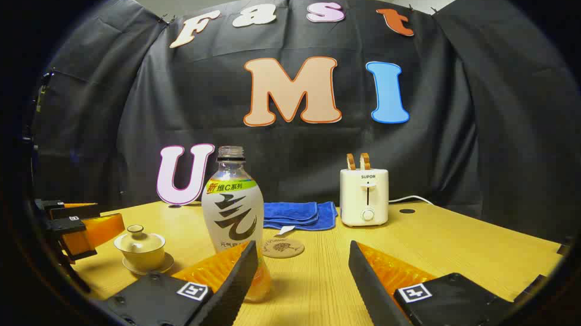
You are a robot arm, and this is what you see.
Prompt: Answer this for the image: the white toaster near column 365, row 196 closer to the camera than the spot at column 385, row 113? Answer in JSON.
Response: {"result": true}

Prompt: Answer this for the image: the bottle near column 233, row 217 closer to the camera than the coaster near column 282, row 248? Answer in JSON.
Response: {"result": true}

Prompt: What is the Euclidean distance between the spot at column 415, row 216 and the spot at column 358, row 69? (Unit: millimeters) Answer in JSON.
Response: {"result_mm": 678}

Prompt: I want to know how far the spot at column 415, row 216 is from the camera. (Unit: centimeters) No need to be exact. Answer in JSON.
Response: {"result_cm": 48}

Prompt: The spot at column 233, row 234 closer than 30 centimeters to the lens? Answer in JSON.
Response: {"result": true}

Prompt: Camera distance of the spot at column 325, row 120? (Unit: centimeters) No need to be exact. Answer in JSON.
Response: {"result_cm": 72}

